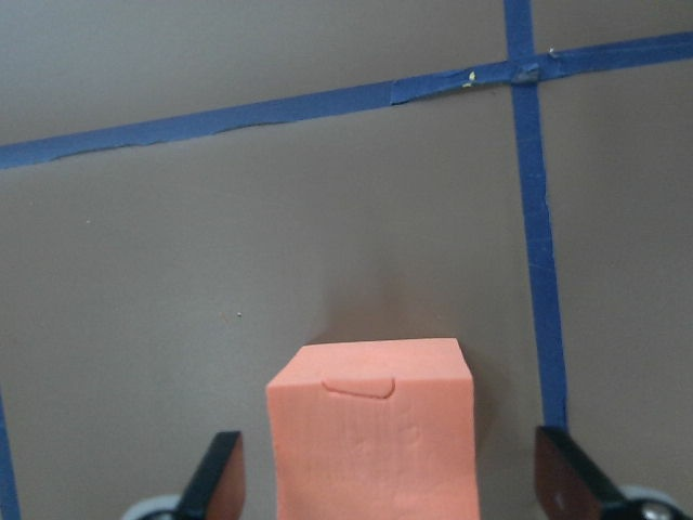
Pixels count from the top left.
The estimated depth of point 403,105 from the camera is 19.2 cm.
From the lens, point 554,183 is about 18.8 cm away.
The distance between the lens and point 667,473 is 19.0 cm.
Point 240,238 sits 20.3 cm from the camera.
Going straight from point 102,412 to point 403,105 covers 17.9 cm.
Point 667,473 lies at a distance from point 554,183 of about 11.8 cm.
